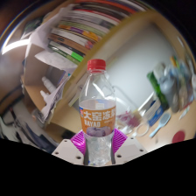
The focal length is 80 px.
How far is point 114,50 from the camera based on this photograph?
31.6cm

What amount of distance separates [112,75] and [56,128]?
2.769 feet

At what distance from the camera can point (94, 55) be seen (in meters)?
0.205

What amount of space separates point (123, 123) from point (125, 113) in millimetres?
112

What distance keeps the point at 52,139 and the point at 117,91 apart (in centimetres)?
89.0

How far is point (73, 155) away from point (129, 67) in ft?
1.891

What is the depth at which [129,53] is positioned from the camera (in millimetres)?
447

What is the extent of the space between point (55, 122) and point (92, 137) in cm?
49.8

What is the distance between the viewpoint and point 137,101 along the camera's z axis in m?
0.582

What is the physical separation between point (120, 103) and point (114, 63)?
33.5 centimetres

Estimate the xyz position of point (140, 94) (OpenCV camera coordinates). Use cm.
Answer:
(33.8, -2.8, 55.1)

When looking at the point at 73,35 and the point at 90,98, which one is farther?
the point at 73,35

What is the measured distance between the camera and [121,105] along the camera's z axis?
2.102 feet

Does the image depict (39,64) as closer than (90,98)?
No

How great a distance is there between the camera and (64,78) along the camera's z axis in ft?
1.789

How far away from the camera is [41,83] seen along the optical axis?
1.799 feet

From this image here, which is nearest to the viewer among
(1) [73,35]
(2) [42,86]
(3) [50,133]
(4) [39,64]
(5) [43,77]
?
(1) [73,35]

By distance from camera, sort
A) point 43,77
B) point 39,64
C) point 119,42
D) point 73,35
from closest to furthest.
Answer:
point 73,35
point 119,42
point 39,64
point 43,77

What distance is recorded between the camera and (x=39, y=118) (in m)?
0.522

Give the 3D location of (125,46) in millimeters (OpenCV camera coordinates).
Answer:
(194, -364, 432)

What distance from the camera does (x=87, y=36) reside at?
0.197 metres

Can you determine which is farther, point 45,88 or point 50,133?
point 50,133

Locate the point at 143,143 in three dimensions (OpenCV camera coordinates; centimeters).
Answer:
(25.3, 25.3, 30.9)
